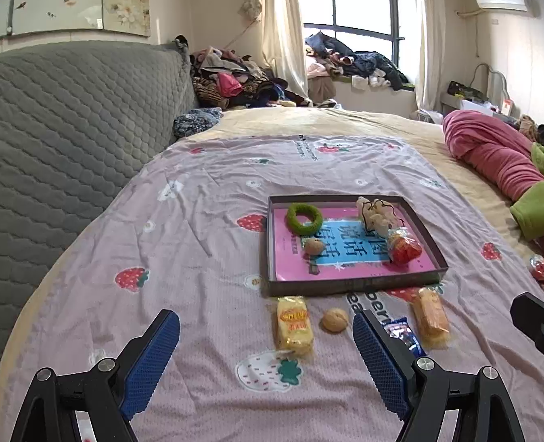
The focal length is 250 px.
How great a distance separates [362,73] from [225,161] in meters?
2.572

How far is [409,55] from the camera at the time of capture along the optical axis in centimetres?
235.7

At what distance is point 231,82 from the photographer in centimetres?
156.8

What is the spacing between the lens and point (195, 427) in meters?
0.188

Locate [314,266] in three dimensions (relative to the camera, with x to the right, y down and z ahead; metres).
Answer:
(0.070, 0.073, 0.400)

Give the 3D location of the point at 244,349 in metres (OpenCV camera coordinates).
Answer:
(-0.034, 0.158, 0.279)

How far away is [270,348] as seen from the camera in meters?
0.280

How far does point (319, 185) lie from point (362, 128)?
2.402 feet

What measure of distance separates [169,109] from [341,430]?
1352 millimetres

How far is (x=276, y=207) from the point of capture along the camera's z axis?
531mm

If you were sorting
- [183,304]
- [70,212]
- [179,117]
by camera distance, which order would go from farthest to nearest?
[179,117] → [70,212] → [183,304]

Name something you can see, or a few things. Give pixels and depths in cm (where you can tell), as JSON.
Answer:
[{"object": "shallow box tray", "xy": [353, 285], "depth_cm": 34.8}, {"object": "orange cake pack", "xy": [430, 317], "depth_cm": 26.7}, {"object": "pink strawberry sheet", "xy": [200, 226], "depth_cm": 49.6}, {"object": "yellow cake pack", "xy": [293, 325], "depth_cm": 28.3}, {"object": "red snack bag", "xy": [404, 246], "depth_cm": 36.4}, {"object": "green ring", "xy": [305, 218]}]

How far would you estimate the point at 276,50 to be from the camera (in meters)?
2.115

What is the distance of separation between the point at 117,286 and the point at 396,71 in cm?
329.8

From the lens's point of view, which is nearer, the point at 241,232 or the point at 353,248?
the point at 353,248

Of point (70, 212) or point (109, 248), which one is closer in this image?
point (109, 248)

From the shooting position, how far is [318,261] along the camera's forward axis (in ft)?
1.336

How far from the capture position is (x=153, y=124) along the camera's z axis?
0.975 m
